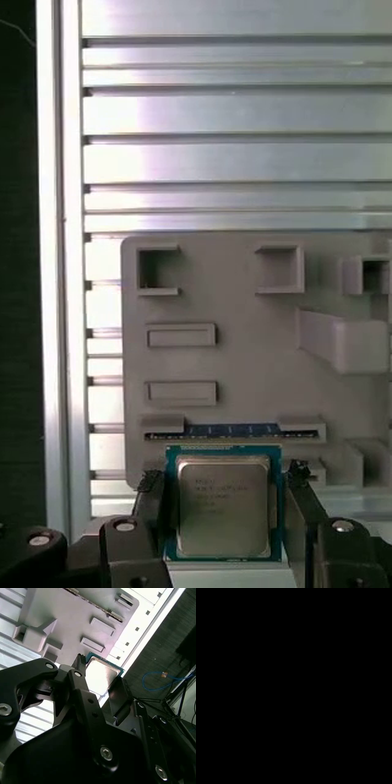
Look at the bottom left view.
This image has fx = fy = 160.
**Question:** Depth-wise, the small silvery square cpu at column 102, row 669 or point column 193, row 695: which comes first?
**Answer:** The small silvery square cpu at column 102, row 669

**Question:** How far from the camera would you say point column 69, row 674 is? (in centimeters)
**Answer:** 11.0 cm

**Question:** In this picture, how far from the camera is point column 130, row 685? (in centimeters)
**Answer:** 145.9 cm

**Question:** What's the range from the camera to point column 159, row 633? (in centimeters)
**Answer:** 123.9 cm

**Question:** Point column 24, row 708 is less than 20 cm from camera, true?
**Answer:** Yes

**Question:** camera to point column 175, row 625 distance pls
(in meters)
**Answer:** 1.215 m

